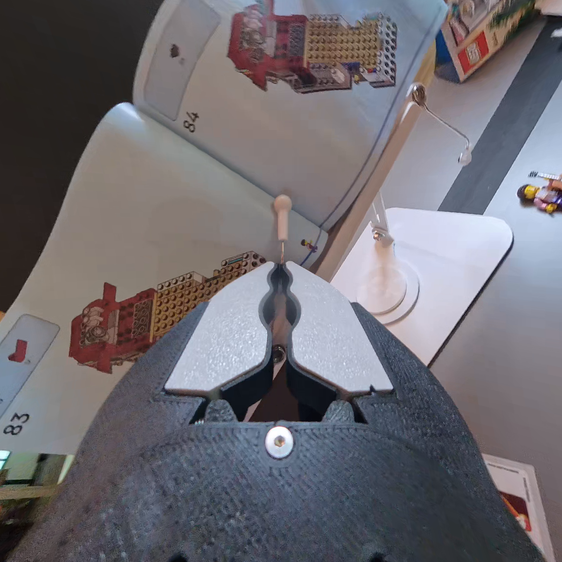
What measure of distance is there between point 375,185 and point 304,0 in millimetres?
108

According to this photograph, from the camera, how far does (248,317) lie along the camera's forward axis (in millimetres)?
88

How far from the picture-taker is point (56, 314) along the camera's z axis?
0.364 ft

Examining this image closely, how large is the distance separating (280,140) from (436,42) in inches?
14.65

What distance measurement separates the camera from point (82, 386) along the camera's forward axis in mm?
117

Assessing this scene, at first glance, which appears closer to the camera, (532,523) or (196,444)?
(196,444)

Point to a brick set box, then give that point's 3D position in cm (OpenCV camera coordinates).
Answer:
(474, 45), at (25.3, -30.8, 30.8)

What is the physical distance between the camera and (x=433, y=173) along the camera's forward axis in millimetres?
312

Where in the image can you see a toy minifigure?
(541,194)

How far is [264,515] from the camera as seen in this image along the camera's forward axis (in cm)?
4.0

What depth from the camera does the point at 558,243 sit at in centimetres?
19.3

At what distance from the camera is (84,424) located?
120 mm

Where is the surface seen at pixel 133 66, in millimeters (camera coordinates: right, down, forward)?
(-78, -113, 124)

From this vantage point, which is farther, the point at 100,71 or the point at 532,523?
the point at 532,523

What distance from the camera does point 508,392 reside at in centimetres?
17.8

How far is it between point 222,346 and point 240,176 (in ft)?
0.315

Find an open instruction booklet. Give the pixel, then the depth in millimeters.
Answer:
(182, 212), 119 millimeters

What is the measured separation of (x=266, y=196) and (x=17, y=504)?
5981mm

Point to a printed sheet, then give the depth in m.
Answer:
(517,492), 0.156 m

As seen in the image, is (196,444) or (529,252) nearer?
(196,444)

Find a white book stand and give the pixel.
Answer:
(441, 258)

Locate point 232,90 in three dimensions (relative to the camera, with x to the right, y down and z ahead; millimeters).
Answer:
(-25, -100, 123)
